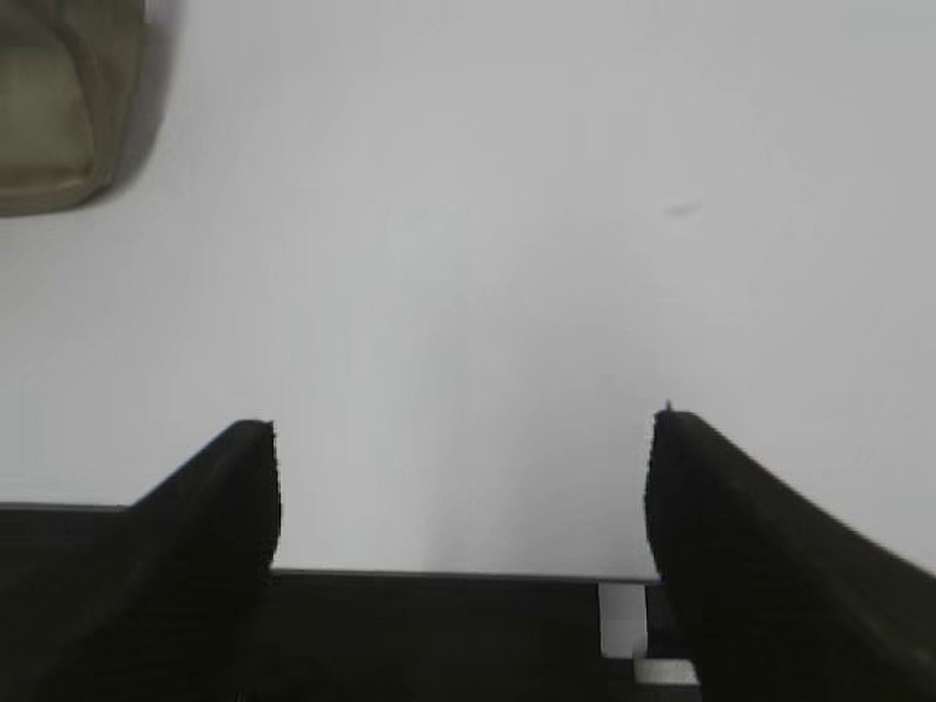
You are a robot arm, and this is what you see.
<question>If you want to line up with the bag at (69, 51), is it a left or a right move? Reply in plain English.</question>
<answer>That's left.</answer>
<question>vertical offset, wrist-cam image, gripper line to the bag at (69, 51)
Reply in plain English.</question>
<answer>That's 4.9 centimeters up, gripper frame.</answer>
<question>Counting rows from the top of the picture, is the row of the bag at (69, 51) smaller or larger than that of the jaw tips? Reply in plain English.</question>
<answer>The row number is smaller for the bag at (69, 51).</answer>
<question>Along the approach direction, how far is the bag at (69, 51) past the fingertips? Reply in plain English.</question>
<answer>26.9 centimeters more.</answer>
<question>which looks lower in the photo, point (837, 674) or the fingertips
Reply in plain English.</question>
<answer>In the photo, point (837, 674) appears lower than the fingertips.</answer>
